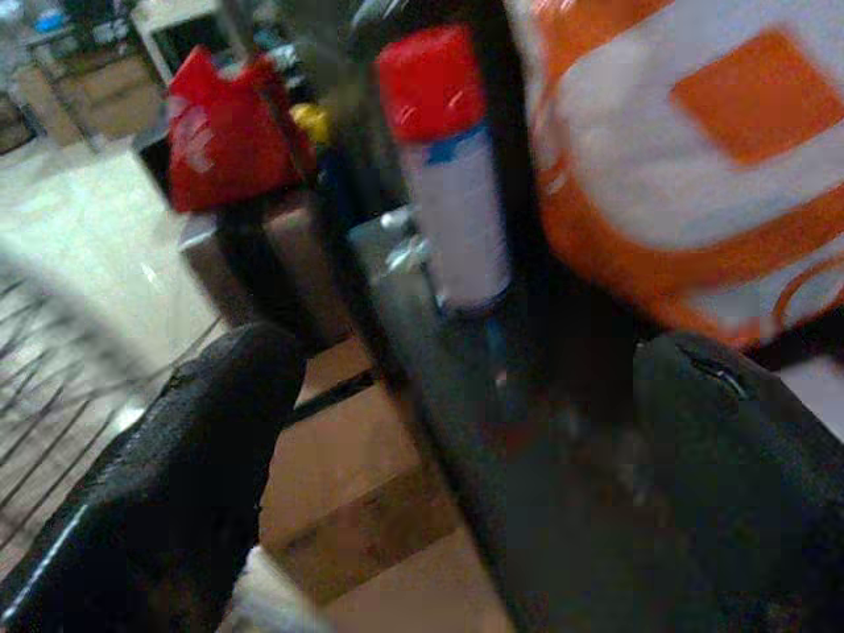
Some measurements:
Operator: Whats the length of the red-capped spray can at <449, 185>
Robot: Roughly 21 cm
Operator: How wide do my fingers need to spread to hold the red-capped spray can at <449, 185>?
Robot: Roughly 7 cm
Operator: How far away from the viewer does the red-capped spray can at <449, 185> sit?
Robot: Roughly 39 cm
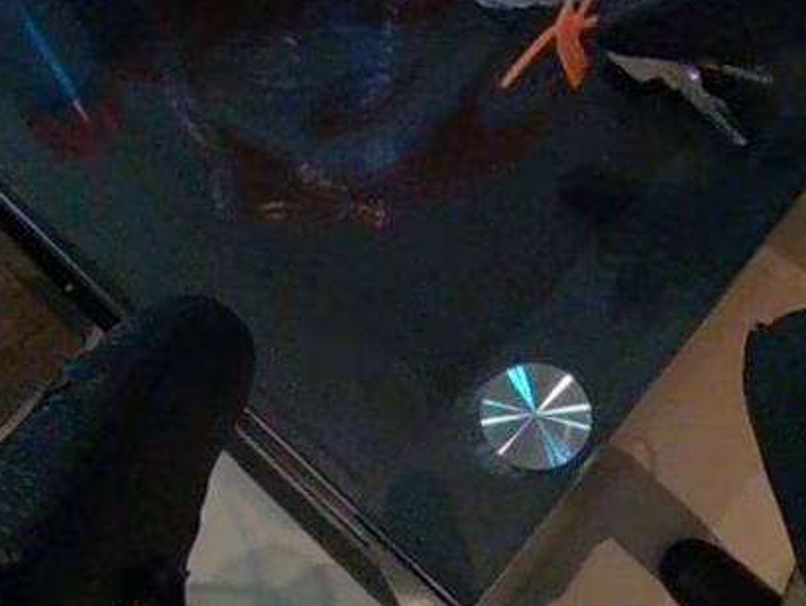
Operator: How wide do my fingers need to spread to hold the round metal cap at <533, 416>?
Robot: Roughly 3 cm
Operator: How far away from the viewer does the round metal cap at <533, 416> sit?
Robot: Roughly 20 cm
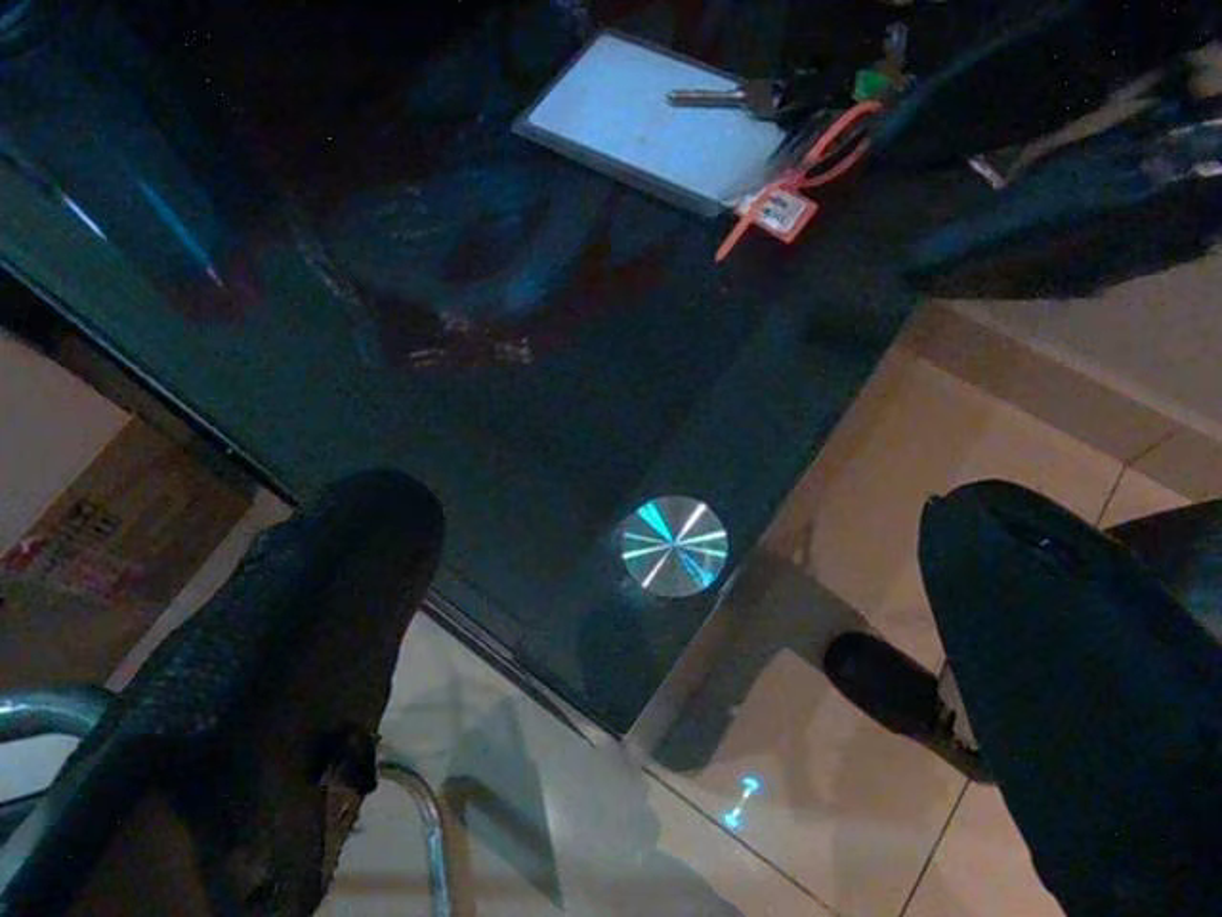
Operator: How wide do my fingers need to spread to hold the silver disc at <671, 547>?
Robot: Roughly 3 cm
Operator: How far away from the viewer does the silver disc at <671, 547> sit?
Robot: Roughly 21 cm
